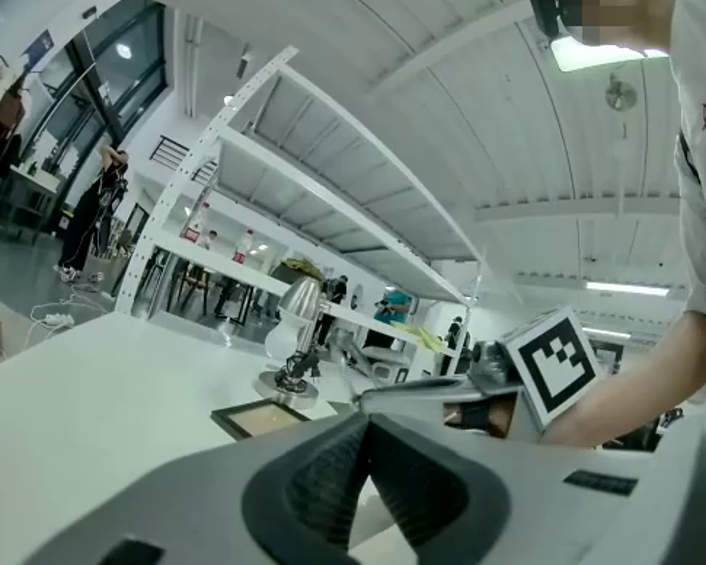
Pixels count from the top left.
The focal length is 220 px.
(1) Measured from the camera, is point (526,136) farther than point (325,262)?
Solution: no
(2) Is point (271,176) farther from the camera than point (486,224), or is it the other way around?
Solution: point (486,224)
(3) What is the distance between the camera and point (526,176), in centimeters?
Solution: 174 cm
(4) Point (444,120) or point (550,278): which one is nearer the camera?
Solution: point (444,120)
